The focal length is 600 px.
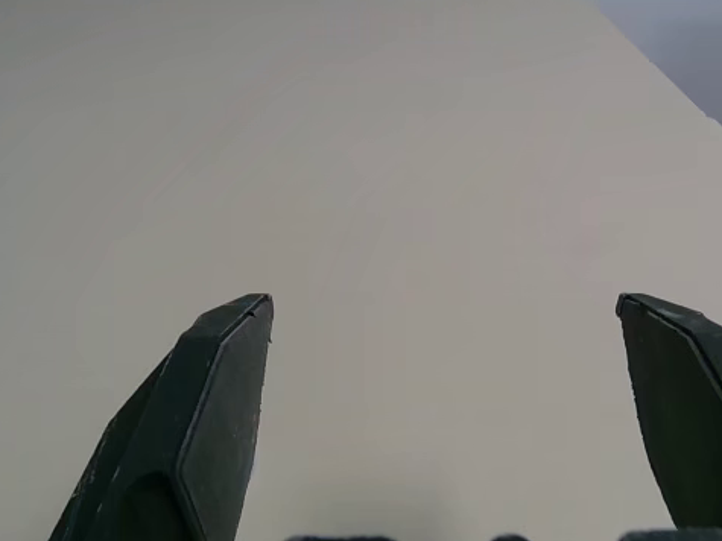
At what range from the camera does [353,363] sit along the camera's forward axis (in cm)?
24.5

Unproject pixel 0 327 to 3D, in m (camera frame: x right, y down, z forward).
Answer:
(-0.154, 0.025, 0.264)

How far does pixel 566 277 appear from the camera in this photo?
0.284 m

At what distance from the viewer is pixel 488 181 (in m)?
0.360

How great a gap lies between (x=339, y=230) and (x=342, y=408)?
0.398 feet

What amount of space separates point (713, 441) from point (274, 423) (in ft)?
0.541

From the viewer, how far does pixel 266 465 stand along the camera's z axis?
0.207 m

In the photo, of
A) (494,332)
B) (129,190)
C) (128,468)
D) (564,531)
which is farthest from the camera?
(129,190)

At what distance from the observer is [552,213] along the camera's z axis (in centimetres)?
32.9

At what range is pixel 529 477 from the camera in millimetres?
197

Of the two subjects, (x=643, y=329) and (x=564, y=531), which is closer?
(x=643, y=329)

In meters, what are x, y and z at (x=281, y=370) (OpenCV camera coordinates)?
(-0.032, 0.040, 0.244)

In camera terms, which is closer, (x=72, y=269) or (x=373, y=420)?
(x=373, y=420)

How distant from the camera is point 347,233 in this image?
0.320 meters

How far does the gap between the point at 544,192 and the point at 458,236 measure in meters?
0.071

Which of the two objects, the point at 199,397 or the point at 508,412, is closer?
the point at 199,397

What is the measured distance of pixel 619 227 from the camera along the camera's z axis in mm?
319

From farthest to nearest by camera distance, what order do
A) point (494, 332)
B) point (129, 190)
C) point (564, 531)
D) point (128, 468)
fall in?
point (129, 190) → point (494, 332) → point (564, 531) → point (128, 468)

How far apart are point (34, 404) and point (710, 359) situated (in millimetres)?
226

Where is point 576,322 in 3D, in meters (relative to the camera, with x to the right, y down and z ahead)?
(0.095, 0.023, 0.258)

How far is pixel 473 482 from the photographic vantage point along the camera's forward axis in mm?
197

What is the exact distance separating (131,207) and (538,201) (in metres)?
0.231

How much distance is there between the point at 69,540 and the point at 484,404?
0.177m
